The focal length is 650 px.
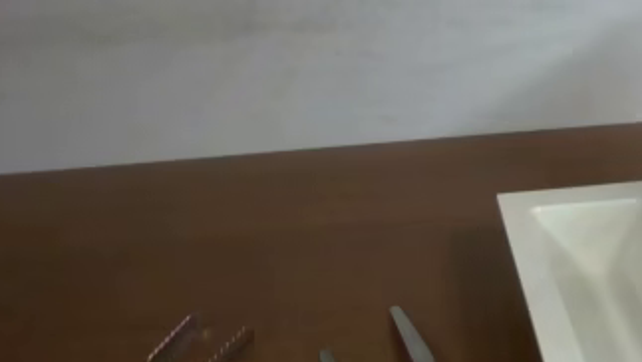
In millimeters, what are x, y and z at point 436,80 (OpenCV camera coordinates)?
(107, -92, 592)

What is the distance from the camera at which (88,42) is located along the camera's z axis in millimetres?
622

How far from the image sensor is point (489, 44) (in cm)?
57.2

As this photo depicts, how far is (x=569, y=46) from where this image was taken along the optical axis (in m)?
0.561

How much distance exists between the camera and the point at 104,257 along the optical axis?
1.688 feet

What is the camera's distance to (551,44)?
563 mm

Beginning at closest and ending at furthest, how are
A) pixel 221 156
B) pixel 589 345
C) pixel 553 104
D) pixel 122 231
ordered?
pixel 589 345
pixel 122 231
pixel 553 104
pixel 221 156

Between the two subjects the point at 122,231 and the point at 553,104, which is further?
the point at 553,104

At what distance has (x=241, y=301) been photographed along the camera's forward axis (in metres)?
0.432

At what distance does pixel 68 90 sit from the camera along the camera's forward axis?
643 millimetres

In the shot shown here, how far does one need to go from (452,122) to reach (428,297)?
250 millimetres

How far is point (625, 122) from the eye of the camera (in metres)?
0.581

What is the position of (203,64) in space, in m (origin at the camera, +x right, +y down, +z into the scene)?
(-0.101, -0.103, 0.616)

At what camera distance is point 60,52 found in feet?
2.063

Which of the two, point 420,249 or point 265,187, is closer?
point 420,249

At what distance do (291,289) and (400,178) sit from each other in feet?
0.550

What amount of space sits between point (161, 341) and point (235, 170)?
23.7 cm

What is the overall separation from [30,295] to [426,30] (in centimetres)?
37.1

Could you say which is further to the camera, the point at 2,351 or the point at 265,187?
the point at 265,187

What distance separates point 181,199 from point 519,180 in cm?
28.7

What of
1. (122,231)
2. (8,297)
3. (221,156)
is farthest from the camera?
(221,156)

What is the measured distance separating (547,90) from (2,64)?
0.490 meters

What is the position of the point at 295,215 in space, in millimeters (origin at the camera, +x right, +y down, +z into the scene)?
(-18, 28, 523)
